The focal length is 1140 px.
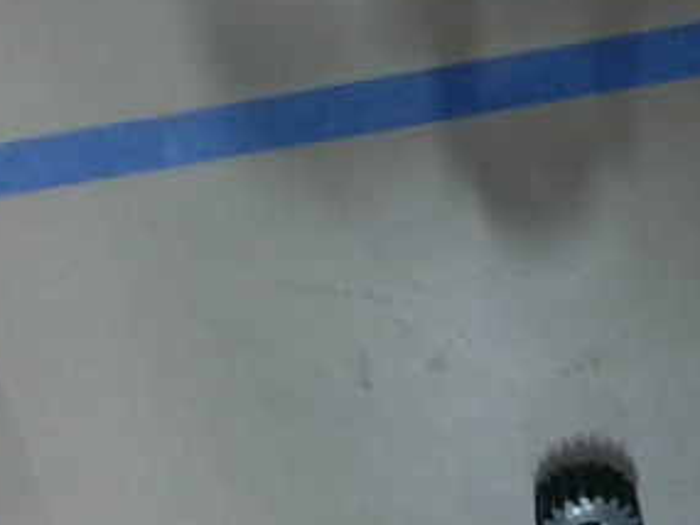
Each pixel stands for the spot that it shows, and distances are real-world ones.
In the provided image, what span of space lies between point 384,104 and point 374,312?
0.04 meters

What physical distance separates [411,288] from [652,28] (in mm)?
61

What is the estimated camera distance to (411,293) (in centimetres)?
20.1

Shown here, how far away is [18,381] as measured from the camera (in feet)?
0.70

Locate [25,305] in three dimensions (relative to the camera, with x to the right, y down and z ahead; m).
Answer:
(-0.056, 0.007, 0.208)

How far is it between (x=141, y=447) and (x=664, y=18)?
123mm

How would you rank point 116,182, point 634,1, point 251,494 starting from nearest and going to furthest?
point 634,1, point 116,182, point 251,494

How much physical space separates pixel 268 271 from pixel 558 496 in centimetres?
6.9

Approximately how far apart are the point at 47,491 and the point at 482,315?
9.0 cm

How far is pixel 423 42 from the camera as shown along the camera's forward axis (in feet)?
0.59

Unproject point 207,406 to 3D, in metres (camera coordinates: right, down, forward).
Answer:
(-0.026, 0.026, 0.214)

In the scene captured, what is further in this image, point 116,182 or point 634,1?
point 116,182

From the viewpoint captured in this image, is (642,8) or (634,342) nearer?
(642,8)

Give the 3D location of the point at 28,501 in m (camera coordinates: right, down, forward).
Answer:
(-0.060, 0.045, 0.226)

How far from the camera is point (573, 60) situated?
18.0 cm

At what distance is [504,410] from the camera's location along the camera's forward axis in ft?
0.69

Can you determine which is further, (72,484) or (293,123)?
(72,484)

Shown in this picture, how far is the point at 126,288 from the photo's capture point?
0.672 ft

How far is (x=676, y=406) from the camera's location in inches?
8.12

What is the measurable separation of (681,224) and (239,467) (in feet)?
0.31

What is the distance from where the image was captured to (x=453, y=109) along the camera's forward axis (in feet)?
0.61

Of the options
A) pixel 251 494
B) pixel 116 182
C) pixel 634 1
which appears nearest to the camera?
pixel 634 1

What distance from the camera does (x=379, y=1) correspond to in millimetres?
179
